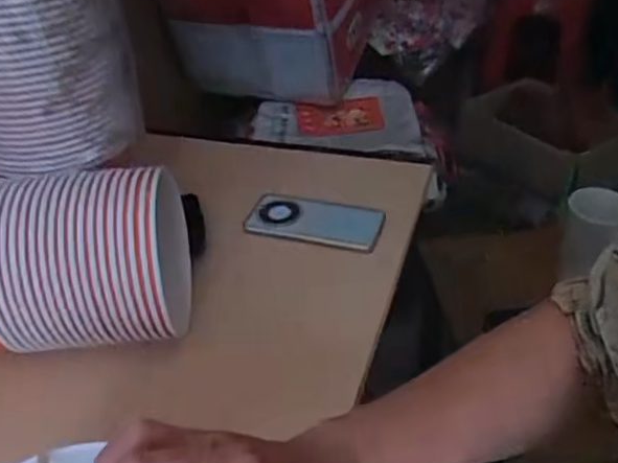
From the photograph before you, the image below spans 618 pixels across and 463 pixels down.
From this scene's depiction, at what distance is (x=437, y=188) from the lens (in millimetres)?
1194

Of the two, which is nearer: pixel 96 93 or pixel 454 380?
pixel 454 380

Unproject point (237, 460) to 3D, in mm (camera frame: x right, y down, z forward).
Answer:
(-31, 100, 272)

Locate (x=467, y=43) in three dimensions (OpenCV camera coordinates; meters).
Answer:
(0.431, -0.510, 1.664)

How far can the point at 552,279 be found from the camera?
3.035ft

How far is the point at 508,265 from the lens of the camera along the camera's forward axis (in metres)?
0.912

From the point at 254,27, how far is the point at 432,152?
0.428 metres

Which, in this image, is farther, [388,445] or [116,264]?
[116,264]

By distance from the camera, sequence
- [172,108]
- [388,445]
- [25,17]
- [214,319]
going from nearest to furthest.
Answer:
[388,445] → [25,17] → [214,319] → [172,108]

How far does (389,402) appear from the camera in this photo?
1.208 ft

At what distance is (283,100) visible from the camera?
4.332ft

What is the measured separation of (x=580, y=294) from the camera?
40.3 cm

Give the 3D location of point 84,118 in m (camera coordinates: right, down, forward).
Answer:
(-0.227, -0.114, 0.625)

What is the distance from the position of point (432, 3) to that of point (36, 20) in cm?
120.2

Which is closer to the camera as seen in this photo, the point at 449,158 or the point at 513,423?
the point at 513,423

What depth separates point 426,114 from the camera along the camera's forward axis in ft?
4.549

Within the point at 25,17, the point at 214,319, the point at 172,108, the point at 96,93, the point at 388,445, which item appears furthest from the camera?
the point at 172,108

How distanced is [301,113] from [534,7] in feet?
3.199

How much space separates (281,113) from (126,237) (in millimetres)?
785

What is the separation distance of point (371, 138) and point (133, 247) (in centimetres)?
90.5

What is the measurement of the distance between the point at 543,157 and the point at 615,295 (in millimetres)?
1342

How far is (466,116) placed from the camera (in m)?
1.427

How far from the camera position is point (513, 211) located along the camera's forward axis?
1.699 metres
